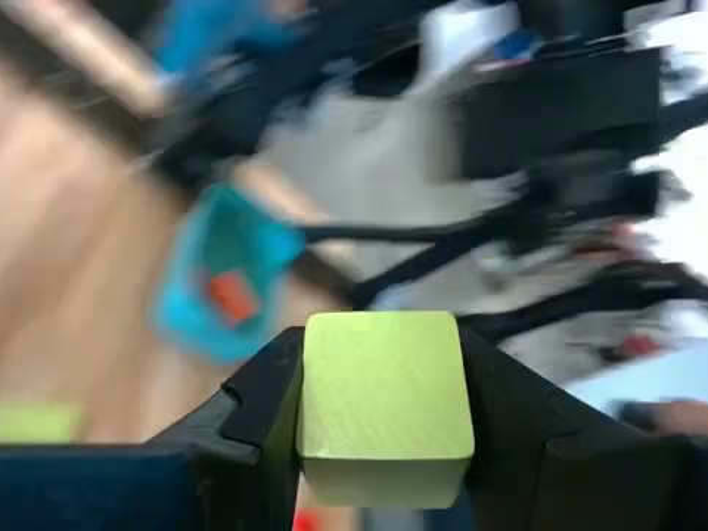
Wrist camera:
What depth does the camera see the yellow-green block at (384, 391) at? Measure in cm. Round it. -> The yellow-green block at (384, 391) sits about 9 cm away.
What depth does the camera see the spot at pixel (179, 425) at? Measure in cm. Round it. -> The spot at pixel (179, 425) sits about 6 cm away.
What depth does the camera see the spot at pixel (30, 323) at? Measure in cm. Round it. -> The spot at pixel (30, 323) sits about 40 cm away.
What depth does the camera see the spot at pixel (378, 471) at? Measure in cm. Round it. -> The spot at pixel (378, 471) sits about 8 cm away.
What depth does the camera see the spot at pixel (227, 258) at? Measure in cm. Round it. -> The spot at pixel (227, 258) sits about 63 cm away.
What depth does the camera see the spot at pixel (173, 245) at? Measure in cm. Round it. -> The spot at pixel (173, 245) sits about 57 cm away.
